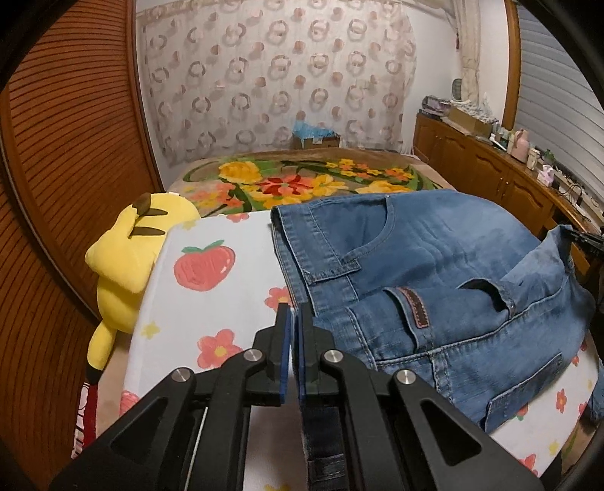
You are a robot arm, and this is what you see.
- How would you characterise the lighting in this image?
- Bright and fairly even
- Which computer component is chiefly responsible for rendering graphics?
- The graphics processing unit (GPU)
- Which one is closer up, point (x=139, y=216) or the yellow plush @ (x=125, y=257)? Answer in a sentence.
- Of the two, point (x=139, y=216) and the yellow plush @ (x=125, y=257), the one nearest the camera is the yellow plush @ (x=125, y=257).
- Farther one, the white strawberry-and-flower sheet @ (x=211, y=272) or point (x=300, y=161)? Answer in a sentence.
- Of the white strawberry-and-flower sheet @ (x=211, y=272) and point (x=300, y=161), the one farther from the camera is point (x=300, y=161).
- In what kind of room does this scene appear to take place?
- A bedroom
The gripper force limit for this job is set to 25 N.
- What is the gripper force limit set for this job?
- 25 N
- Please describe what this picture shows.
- A pair of black gripper jaws is positioned over blue denim clothing spread on a patterned sheet, with a yellow plush toy to the left and a wooden cabinet in the background.
